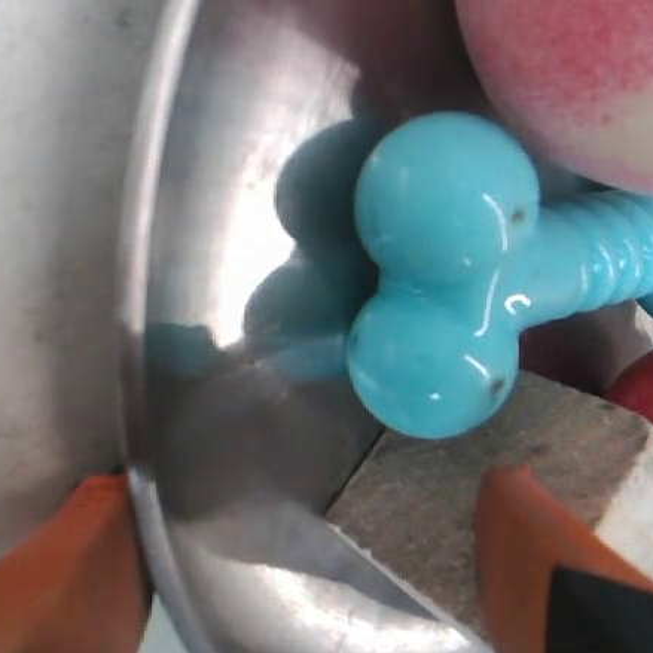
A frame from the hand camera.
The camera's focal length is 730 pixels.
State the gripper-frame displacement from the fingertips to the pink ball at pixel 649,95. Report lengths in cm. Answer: 4.3 cm to the right, 6.6 cm up and 0.0 cm forward, relative to the hand.
